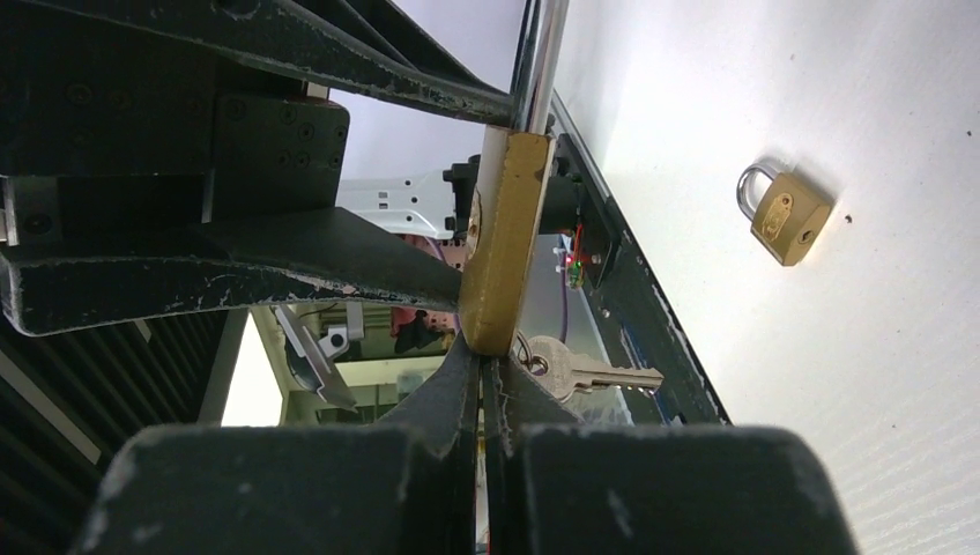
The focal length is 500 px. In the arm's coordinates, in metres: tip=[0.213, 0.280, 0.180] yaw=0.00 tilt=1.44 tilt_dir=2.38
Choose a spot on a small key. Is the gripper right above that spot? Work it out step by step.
Small key: pixel (573, 372)
Spot straight below the gripper: (953, 312)
Error right in the image ≈ 0.013 m (as if seen from straight overhead; perspective puts the point's pixel left of the landing spot)
Error up in the image ≈ -0.009 m
Image right, in the arm's axes = (cos(yaw), sin(yaw)) = (cos(0.00), sin(0.00)) = (1.000, 0.000)
Image up, in the arm's axes = (-sin(yaw), cos(yaw)) = (0.000, 1.000)
Move = error right · image right + error up · image up = 0.013 · (1.000, 0.000) + (-0.009) · (0.000, 1.000) = (0.013, -0.009) m
Goal = tip + move = (0.213, 0.280) + (0.013, -0.009) = (0.226, 0.271) m
Distance to move = √(0.013² + (-0.009)²) = 0.016 m
Lined up (within 0.02 m)? 0.016 < 0.02, so yes
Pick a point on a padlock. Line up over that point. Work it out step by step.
Padlock: pixel (791, 214)
Spot straight below the gripper: (953, 312)
Error right in the image ≈ -0.070 m
Error up in the image ≈ 0.035 m
Image right, in the arm's axes = (cos(yaw), sin(yaw)) = (cos(0.00), sin(0.00)) = (1.000, 0.000)
Image up, in the arm's axes = (-sin(yaw), cos(yaw)) = (0.000, 1.000)
Move = error right · image right + error up · image up = -0.070 · (1.000, 0.000) + 0.035 · (0.000, 1.000) = (-0.070, 0.035) m
Goal = tip + move = (0.213, 0.280) + (-0.070, 0.035) = (0.143, 0.315) m
Distance to move = √((-0.070)² + 0.035²) = 0.078 m
Lined up already (within 0.02 m)? 0.078 ≥ 0.02, so no
